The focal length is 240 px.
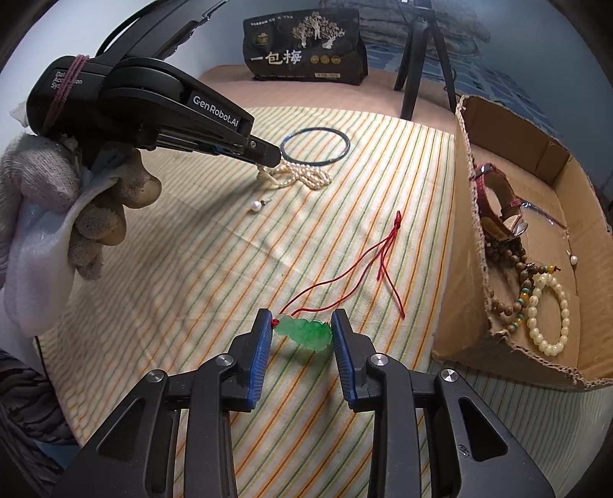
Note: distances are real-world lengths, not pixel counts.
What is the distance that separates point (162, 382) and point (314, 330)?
7.5 cm

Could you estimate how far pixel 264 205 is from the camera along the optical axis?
0.18 m

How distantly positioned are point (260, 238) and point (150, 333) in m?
0.11

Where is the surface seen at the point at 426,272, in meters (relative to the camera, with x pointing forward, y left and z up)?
(0.136, -0.081, -0.011)

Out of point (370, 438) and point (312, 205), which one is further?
point (312, 205)

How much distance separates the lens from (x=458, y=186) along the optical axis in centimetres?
13.8

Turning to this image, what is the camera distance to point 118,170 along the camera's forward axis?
0.289 ft

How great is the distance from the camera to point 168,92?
2.62 inches

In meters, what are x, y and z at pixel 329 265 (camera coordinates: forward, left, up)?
(0.149, -0.018, -0.007)

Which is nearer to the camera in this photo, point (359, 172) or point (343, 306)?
point (343, 306)

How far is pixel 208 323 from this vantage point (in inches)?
5.45

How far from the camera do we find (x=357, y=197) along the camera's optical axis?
0.575ft

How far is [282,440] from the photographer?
0.10 meters

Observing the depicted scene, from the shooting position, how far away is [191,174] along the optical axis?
0.22 meters

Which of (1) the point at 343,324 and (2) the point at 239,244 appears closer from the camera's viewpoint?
(1) the point at 343,324

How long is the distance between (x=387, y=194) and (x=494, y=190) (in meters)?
0.09

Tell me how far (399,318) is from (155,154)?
354 millimetres

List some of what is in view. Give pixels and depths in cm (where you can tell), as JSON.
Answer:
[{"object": "green jade pendant", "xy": [305, 331], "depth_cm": 11.4}, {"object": "pearls", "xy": [303, 176], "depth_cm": 19.5}, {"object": "cardboard box", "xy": [466, 215]}, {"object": "watch", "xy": [498, 203], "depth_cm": 13.9}, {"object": "bangle", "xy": [315, 148]}, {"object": "loose pearl earring", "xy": [256, 206], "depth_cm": 17.8}]
